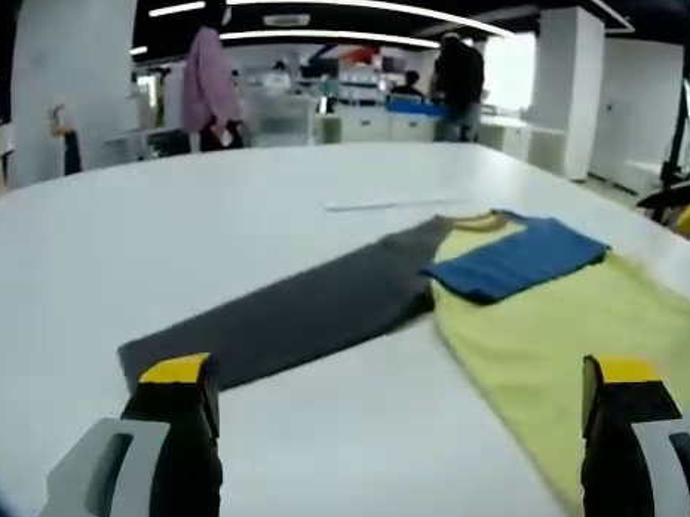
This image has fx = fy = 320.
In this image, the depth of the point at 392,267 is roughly 0.359 m.
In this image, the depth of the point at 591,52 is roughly 2.740 m.
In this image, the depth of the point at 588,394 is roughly 0.074 m.
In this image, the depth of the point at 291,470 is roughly 0.162 m.
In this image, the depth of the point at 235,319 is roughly 0.283 m.
